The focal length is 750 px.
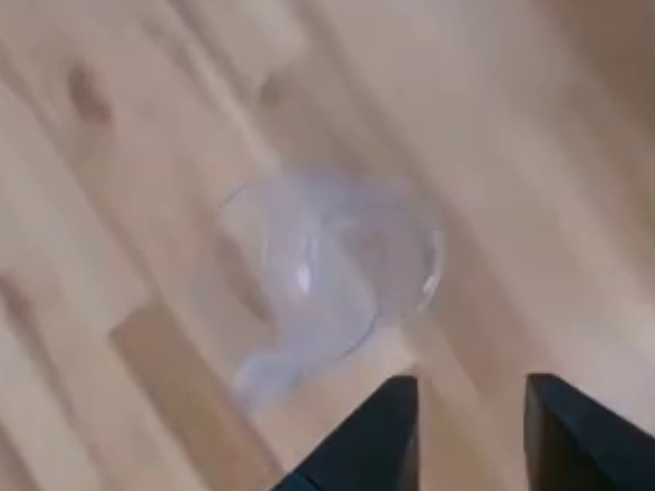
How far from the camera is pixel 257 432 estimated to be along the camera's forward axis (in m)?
0.363

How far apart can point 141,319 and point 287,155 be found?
114 millimetres

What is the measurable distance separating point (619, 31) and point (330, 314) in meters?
0.172

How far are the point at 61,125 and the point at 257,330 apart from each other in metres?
0.149

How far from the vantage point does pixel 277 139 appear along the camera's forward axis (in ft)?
1.152

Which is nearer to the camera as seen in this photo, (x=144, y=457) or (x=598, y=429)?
(x=598, y=429)

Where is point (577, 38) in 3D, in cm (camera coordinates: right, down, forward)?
(10.1, -8.4, 29.6)

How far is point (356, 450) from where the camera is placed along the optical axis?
0.078 m

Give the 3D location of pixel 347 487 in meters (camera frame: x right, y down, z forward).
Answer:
(0.002, 0.023, 0.069)

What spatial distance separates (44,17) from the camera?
40.0cm

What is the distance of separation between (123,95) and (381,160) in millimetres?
139

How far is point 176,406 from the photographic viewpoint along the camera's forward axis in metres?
0.381

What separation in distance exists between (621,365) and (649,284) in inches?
1.38

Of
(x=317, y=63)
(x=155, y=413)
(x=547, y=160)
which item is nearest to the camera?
(x=547, y=160)

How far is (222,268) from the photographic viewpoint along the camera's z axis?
366 millimetres

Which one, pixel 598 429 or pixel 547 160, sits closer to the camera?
pixel 598 429

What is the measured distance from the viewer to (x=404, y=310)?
13.03 inches

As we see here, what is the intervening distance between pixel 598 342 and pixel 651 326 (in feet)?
0.073

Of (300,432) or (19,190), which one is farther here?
(19,190)

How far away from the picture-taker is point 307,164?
34.6 centimetres

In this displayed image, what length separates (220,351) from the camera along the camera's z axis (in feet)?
1.210

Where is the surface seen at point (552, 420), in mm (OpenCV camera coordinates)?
(27, 21, 86)

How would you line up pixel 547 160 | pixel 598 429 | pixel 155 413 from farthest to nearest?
1. pixel 155 413
2. pixel 547 160
3. pixel 598 429
